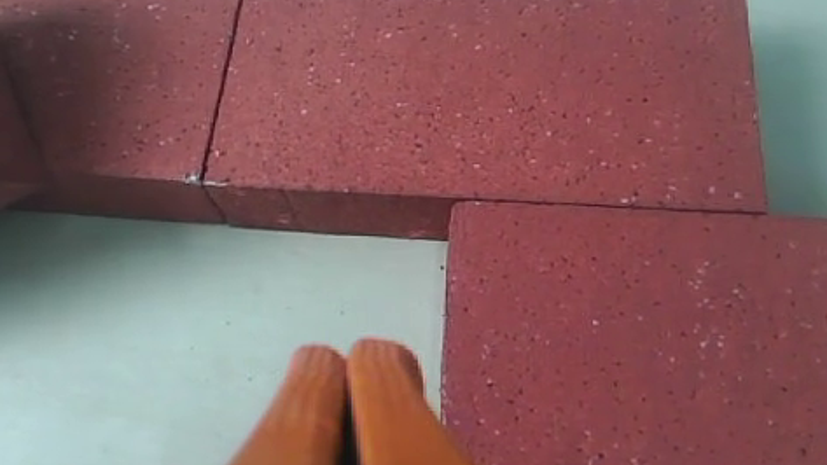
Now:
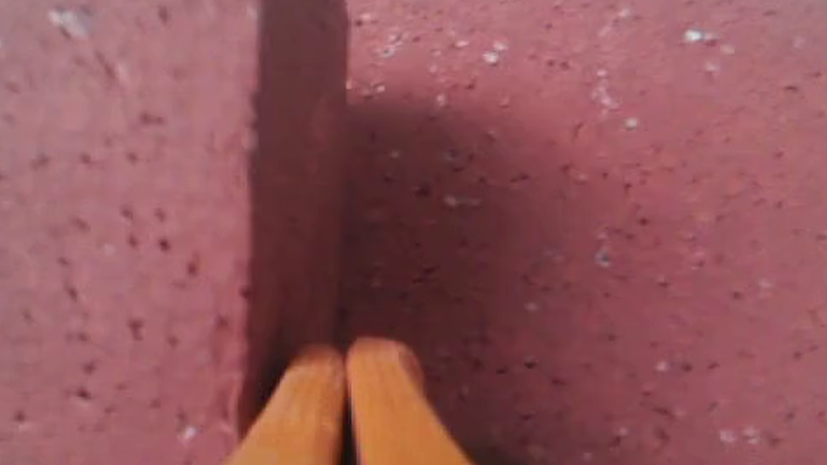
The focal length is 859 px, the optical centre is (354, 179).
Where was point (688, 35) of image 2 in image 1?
[147, 8]
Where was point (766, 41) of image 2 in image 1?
[177, 2]
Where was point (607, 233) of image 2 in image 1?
[121, 89]
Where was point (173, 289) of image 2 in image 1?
out of view
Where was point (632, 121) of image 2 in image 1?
[128, 46]
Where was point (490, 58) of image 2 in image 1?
[71, 39]
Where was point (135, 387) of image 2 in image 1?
out of view
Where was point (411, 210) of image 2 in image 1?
[46, 103]
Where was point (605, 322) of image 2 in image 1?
[122, 119]
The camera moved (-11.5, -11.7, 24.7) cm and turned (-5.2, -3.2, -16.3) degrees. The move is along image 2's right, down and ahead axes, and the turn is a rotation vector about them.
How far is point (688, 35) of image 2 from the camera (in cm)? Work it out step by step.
Match in image 1: (147, 8)
Lens distortion: small
Corrected for the turn = (147, 8) rotated by (5.2, 3.2, 16.3) degrees = (260, -117)
Shift in x = 260 - 688 = -428 px
Pixels from centre = 260 - 354 = -94 px
Depth = (focal length * move right - pixels from centre * move ahead) / shift = (859 * (-11.5) - (-94) * 24.7) / (-428) = (-9878.5 - (-2321.8)) / (-428) = -7556.7 / (-428) = 17.7 cm
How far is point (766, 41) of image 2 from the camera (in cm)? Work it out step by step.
Match in image 1: (177, 2)
Lens distortion: small
Corrected for the turn = (177, 2) rotated by (5.2, 3.2, 16.3) degrees = (291, -115)
Shift in x = 291 - 766 = -475 px
Pixels from centre = 291 - 354 = -63 px
Depth = (focal length * move right - pixels from centre * move ahead) / shift = (859 * (-11.5) - (-63) * 24.7) / (-475) = (-9878.5 - (-1556.1)) / (-475) = -8322.4 / (-475) = 17.5 cm
